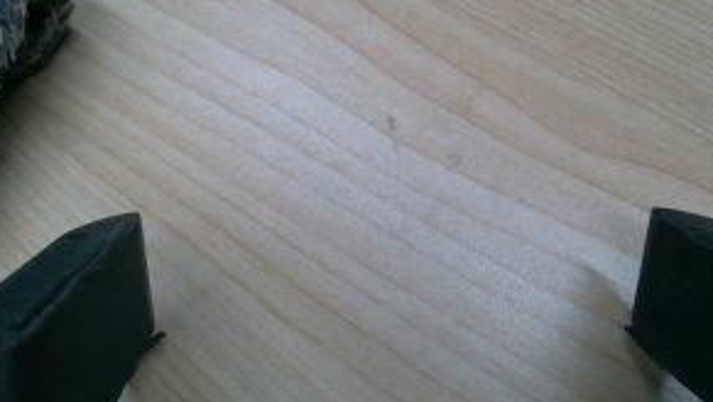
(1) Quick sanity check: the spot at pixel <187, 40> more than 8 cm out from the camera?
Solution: yes
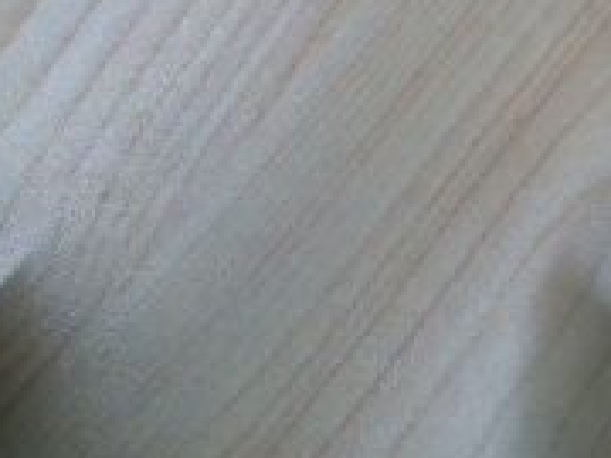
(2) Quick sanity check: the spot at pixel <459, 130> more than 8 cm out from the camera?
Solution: yes
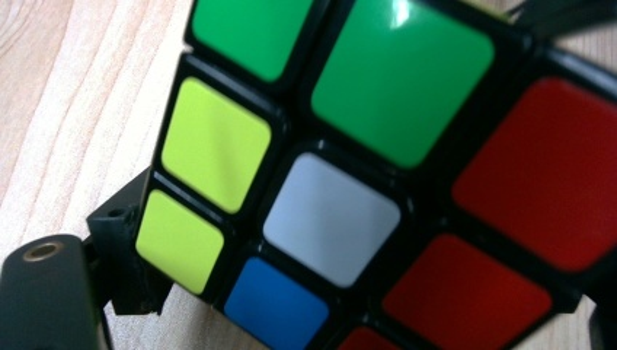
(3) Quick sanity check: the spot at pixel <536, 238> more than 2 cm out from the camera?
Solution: yes
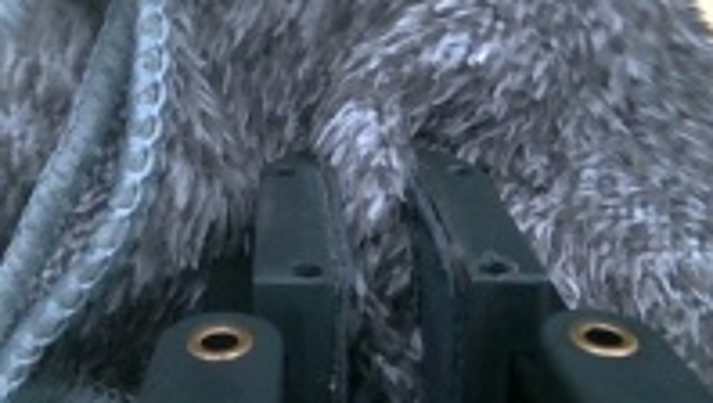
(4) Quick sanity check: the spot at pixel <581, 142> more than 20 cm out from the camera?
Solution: no
